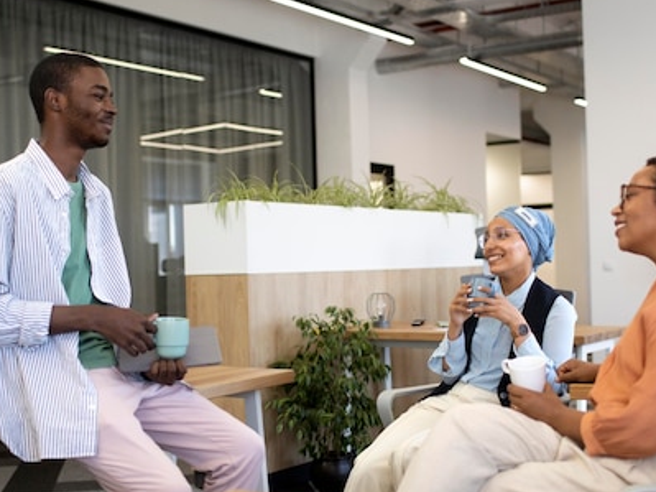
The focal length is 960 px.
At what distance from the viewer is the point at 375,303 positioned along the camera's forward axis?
489cm

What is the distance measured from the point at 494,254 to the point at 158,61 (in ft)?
19.0

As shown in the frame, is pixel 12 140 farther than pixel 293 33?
No

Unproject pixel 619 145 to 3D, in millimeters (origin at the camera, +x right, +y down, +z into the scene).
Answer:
(2467, -850, 8128)

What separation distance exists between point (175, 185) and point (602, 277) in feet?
12.2

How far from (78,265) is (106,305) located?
140 mm

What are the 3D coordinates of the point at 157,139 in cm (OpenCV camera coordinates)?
(-144, -90, 813)

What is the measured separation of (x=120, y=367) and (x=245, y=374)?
596 mm

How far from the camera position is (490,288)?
277 centimetres

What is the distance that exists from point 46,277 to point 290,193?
262 cm

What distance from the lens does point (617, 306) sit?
803 centimetres

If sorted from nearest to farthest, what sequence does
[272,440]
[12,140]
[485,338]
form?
1. [485,338]
2. [272,440]
3. [12,140]

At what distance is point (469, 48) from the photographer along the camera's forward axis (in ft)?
32.6

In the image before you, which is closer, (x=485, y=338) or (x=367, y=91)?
(x=485, y=338)

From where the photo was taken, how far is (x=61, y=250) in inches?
91.9

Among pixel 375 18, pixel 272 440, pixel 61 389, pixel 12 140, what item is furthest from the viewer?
pixel 375 18

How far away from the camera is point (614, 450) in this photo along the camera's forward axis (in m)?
1.87

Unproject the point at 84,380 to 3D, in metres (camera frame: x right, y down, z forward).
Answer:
(-0.57, 0.31, 2.24)

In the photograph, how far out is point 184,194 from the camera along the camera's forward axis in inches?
329

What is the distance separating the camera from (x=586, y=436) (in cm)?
193

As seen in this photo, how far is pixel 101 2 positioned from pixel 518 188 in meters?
9.63

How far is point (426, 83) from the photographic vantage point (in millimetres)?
11617
